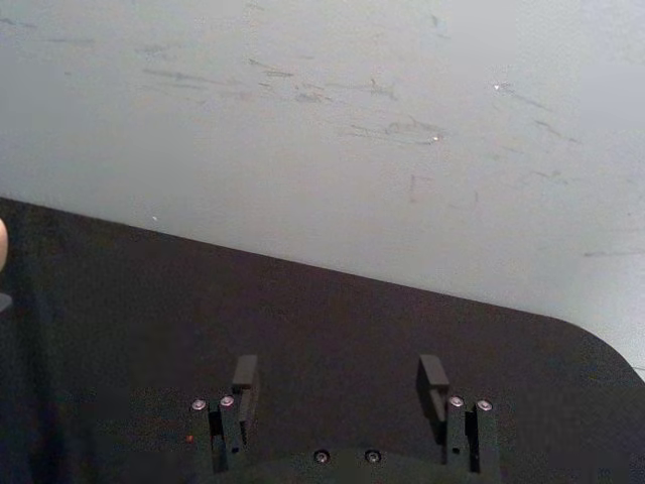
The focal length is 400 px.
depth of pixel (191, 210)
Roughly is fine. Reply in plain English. 409mm from the camera.
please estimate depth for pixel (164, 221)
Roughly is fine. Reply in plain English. Roughly 418mm.
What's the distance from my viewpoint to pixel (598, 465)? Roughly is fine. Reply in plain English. Estimated at 281mm.
